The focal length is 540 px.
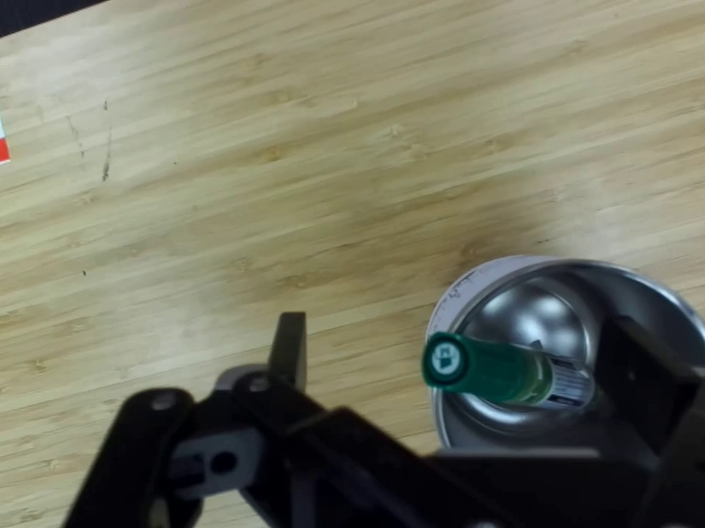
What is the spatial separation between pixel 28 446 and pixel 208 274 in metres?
0.134

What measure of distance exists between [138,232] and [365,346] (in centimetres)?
12.7

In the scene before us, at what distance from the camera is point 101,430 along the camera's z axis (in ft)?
0.904

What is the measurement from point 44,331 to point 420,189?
20.4 centimetres

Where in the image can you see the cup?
(460, 297)

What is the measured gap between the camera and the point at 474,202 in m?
0.249

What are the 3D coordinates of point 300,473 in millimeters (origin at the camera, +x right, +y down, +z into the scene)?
(-9, 37, 94)

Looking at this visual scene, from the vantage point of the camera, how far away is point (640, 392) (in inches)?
5.39

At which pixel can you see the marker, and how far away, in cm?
(498, 371), 14.9 cm

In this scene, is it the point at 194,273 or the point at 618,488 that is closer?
the point at 618,488

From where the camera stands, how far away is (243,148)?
0.860 ft

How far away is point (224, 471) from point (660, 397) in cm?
10.3

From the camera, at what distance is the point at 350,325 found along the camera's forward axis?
0.848ft

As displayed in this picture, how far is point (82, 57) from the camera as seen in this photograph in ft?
0.892

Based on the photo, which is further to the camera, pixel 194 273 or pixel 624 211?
pixel 194 273

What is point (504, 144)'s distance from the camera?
24.7 cm

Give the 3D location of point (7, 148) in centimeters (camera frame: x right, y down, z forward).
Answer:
(-17.7, -5.9, 27.8)

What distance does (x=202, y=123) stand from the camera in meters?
0.265

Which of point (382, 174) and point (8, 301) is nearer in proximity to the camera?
point (382, 174)
